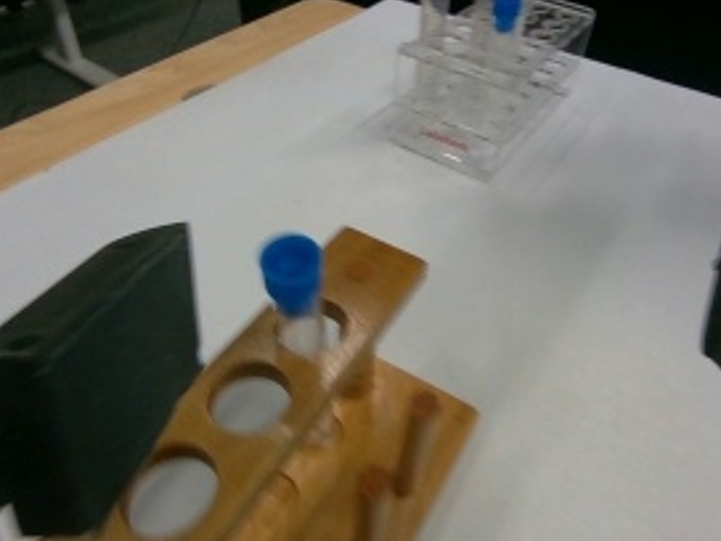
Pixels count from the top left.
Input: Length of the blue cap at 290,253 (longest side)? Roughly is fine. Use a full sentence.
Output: Lengthwise, the blue cap at 290,253 comes in at around 0.02 m.
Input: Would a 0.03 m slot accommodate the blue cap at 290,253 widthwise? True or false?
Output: true
